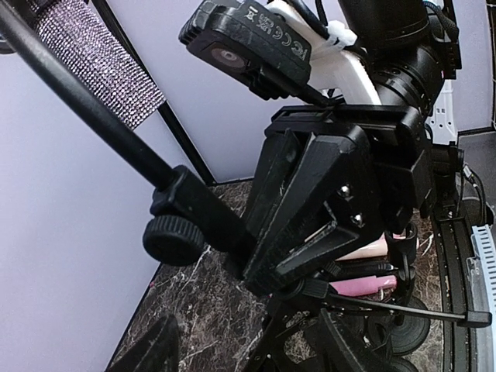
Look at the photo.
Q: The direction from the knob at (x=173, y=239) to the microphone at (x=66, y=25) in the image: down or up?
A: up
Q: Moving 88 millimeters along the pointing direction, do the gripper's fingertips undershoot the microphone at (x=66, y=25)? (yes/no)
A: no
Q: With respect to the microphone at (x=66, y=25), is the knob at (x=173, y=239) on the right or the left as seen in the photo?
A: right
